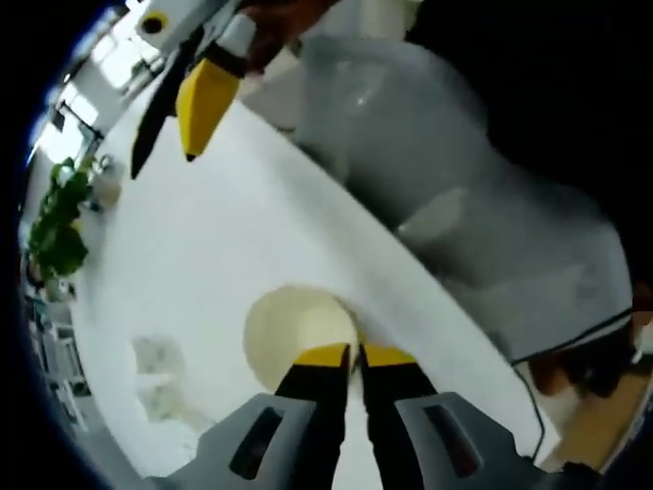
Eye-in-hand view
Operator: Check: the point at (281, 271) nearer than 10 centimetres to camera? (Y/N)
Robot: N
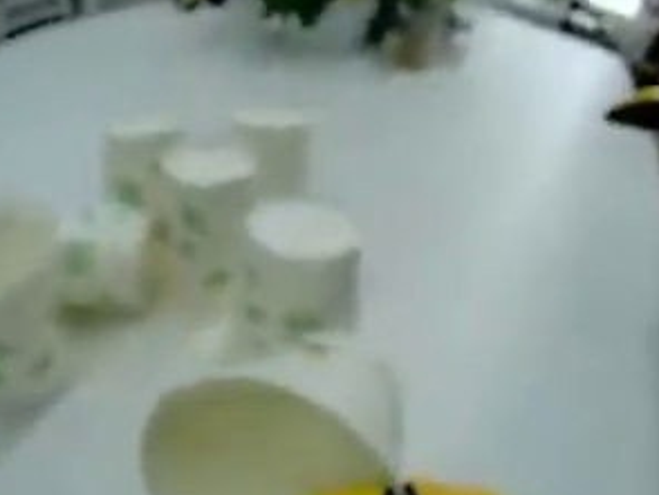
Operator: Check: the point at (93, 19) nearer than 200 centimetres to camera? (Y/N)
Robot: Y
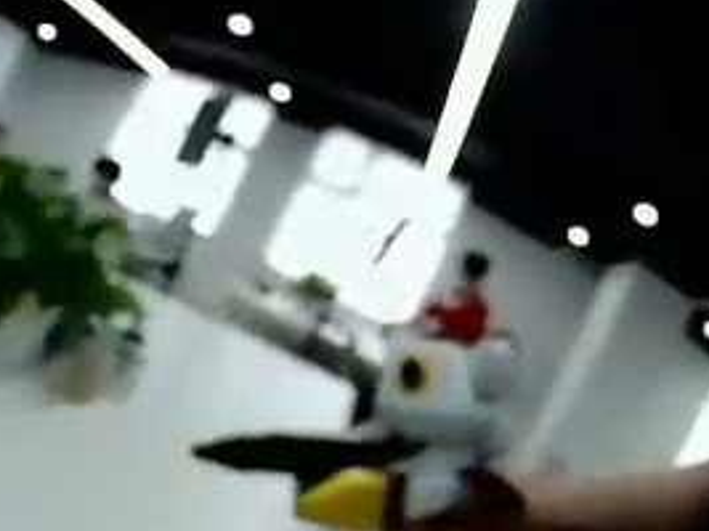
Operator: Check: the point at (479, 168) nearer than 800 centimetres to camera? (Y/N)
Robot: Y
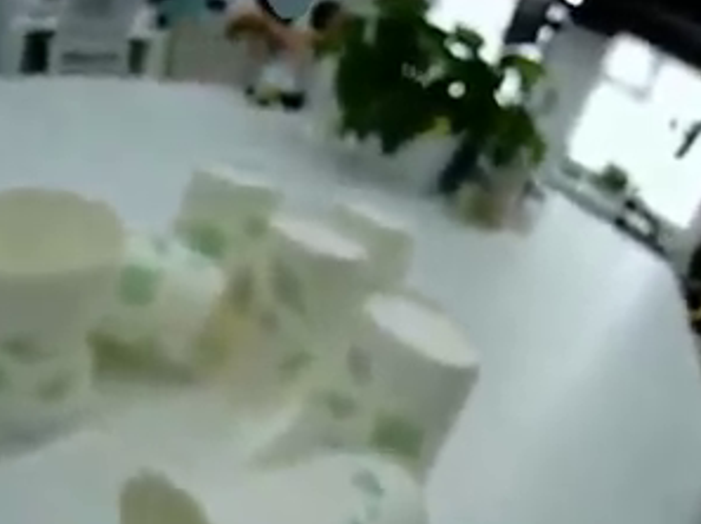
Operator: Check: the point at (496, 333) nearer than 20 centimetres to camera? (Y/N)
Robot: N
